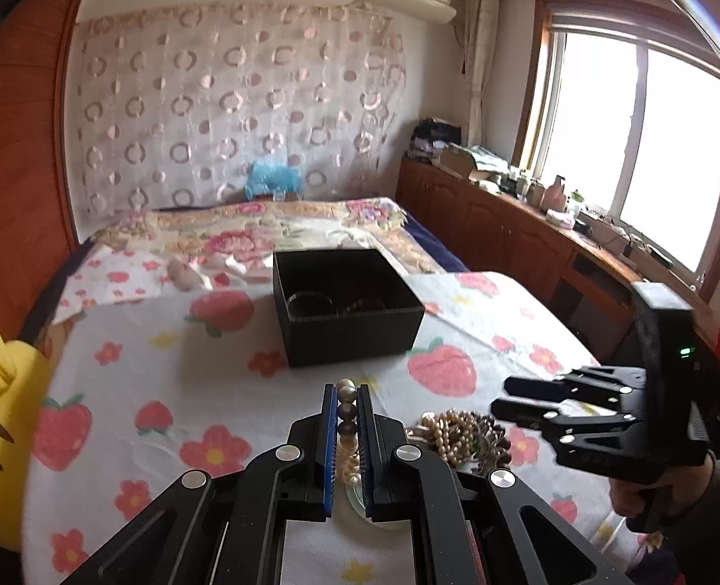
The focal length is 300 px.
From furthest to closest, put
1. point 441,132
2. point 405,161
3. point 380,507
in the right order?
point 405,161, point 441,132, point 380,507

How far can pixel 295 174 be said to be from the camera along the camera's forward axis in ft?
6.45

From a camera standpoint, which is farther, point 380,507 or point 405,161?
point 405,161

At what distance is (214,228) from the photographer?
114.6 centimetres

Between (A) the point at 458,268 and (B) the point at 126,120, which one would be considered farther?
(B) the point at 126,120

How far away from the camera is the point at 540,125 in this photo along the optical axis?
1.59 metres

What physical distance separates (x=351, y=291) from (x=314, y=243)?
2.612 feet

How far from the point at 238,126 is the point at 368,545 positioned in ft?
6.96

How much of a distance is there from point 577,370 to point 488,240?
1.54 m

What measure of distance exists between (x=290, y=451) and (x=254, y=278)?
0.82m

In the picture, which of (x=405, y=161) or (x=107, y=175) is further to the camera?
(x=405, y=161)

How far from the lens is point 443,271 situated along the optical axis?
110.4 cm

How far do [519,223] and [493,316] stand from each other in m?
1.25

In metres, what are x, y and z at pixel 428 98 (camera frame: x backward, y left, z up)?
(-2.003, -0.552, 1.542)

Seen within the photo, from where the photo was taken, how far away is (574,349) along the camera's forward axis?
0.37m

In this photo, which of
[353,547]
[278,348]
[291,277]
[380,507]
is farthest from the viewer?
[291,277]

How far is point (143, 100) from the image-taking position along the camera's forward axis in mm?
1245

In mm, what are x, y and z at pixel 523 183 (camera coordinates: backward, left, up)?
(-1646, -1035, 709)

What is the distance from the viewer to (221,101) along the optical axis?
4.939 ft

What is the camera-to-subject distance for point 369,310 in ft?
1.14

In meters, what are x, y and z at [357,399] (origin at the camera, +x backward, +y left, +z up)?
(-0.106, 0.001, -0.039)

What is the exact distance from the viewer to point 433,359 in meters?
0.31

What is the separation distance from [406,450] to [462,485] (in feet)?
0.07
